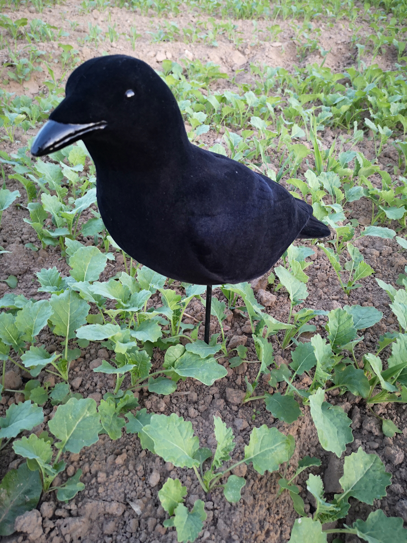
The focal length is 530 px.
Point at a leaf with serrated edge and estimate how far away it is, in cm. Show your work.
Location: (330, 424)
Edge pixels: (315, 392), (343, 451)
Span in pixels = sqrt((343 - 315)^2 + (451 - 392)^2) = 65 px
Physical span: about 7.2 cm
Distance = focal length * physical span / span in pixels = 530 * 7.2 / 65 = 58.7 cm
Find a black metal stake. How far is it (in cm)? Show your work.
Location: (208, 313)
Edge pixels: (206, 343), (209, 284)
Span in pixels = sqrt((209 - 206)^2 + (343 - 284)^2) = 59 px
Physical span: about 7.6 cm
Distance = focal length * physical span / span in pixels = 530 * 7.6 / 59 = 68.3 cm
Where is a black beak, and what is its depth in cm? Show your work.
Location: (61, 135)
Edge pixels: (31, 146), (105, 121)
Span in pixels = sqrt((105 - 31)^2 + (146 - 121)^2) = 78 px
Physical span: about 6.7 cm
Distance = focal length * physical span / span in pixels = 530 * 6.7 / 78 = 45.5 cm
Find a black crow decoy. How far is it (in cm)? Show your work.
Location: (172, 181)
Edge pixels: (65, 89), (270, 268)
Span in pixels = sqrt((270 - 65)^2 + (268 - 89)^2) = 272 px
Physical span: about 26.9 cm
Distance = focal length * physical span / span in pixels = 530 * 26.9 / 272 = 52.4 cm
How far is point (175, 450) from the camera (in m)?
0.548
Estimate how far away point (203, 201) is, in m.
0.534
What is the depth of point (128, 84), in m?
0.461
